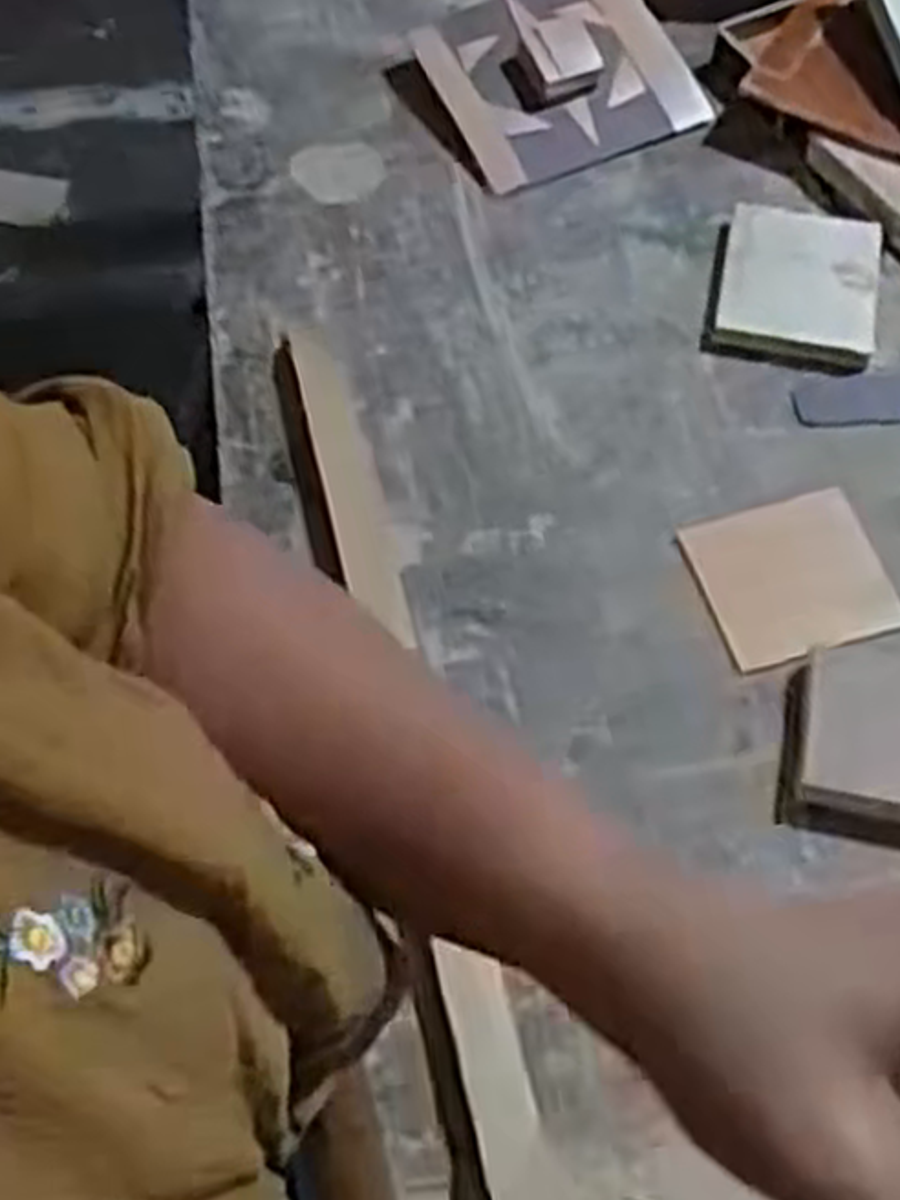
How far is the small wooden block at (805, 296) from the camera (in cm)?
65.1
